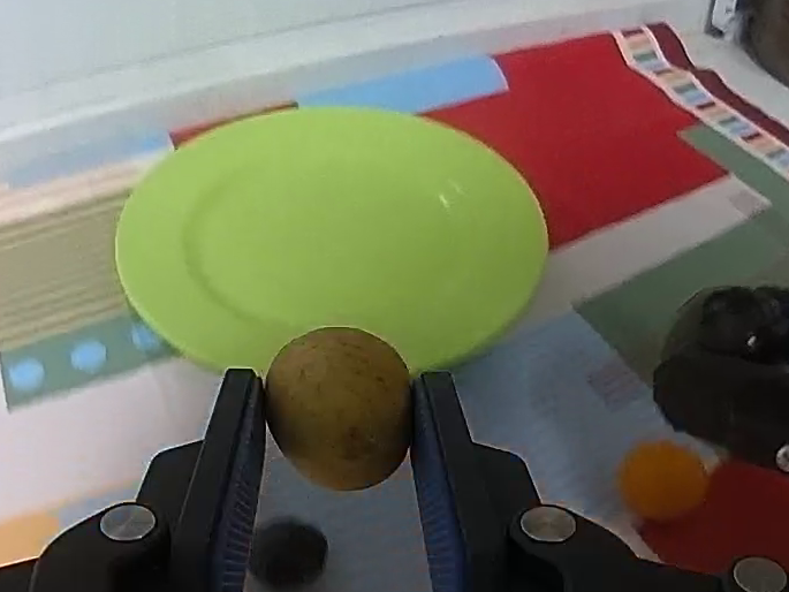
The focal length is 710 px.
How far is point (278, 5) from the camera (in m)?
0.44
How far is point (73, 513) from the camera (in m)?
0.24
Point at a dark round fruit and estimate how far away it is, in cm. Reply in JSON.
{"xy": [289, 549], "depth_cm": 21.5}
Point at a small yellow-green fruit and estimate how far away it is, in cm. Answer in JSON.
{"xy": [341, 425], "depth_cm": 10.7}
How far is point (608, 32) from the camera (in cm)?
55.2
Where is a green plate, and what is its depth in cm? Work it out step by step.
Pixel: (277, 227)
Edge pixels: (116, 239), (546, 239)
Span in pixels = 546 - 116 = 430 px
Real span ≈ 21.7 cm
Distance from the camera = focal length * real span / span in pixels = 710 * 21.7 / 430 = 35.8 cm
